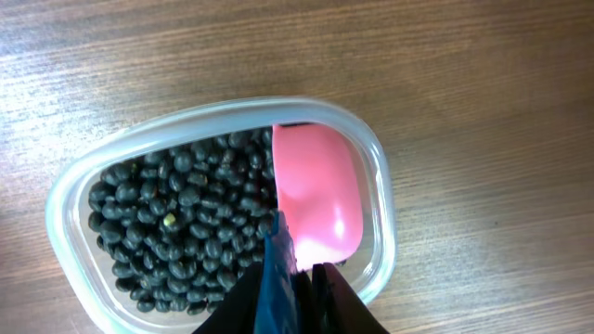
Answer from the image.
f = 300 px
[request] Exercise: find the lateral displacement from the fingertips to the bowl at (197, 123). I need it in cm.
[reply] Something like 4cm left.
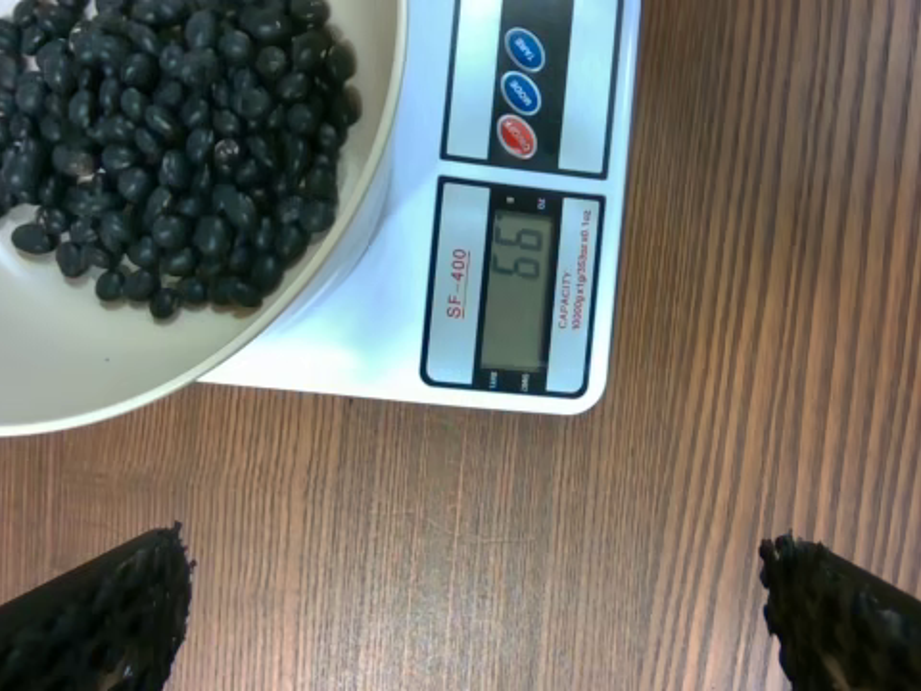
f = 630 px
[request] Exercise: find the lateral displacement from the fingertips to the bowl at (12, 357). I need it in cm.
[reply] Something like 12cm left.
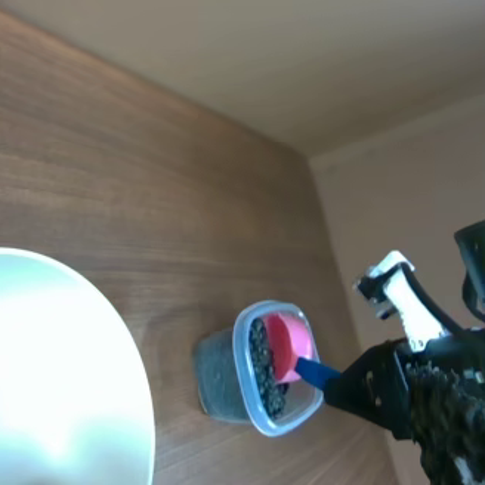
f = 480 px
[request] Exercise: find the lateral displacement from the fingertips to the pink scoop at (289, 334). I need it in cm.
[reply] Something like 9cm right.
